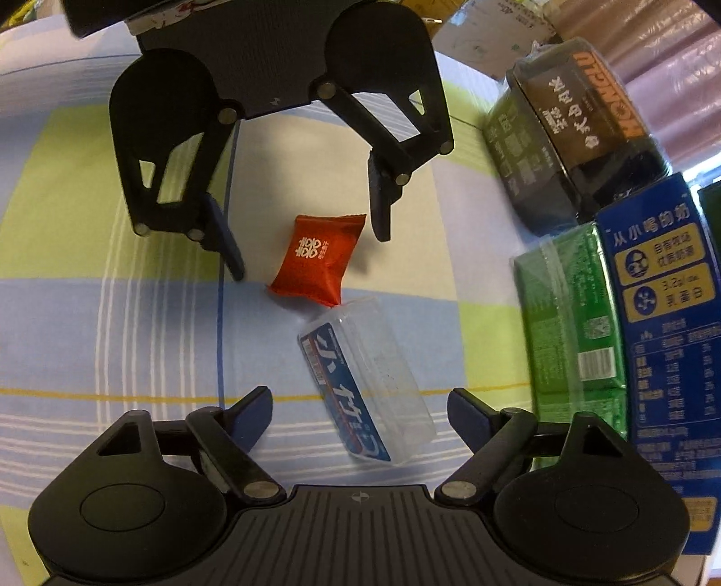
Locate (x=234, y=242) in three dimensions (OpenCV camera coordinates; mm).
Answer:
(-57, -33, 148)

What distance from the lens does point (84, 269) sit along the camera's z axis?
131 millimetres

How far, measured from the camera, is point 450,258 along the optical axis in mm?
237

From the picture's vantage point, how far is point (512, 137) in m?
0.261

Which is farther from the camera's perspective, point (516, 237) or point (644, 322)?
point (516, 237)

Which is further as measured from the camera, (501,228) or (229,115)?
(501,228)

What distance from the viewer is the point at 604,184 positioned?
0.204 m

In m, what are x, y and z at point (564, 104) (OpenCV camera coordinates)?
(0.175, -0.175, 0.202)

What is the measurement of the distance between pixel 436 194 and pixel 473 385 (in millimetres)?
147

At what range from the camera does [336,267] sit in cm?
17.0

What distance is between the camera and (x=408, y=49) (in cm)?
8.5

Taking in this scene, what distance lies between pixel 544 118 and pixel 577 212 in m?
0.087

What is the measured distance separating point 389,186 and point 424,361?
0.111 m

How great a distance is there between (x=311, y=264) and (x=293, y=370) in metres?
0.055

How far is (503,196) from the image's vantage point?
0.288 m

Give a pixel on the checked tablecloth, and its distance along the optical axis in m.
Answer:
(68, 338), 0.121 m

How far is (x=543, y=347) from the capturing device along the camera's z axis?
237 millimetres

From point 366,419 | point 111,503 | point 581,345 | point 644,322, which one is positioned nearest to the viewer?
point 111,503
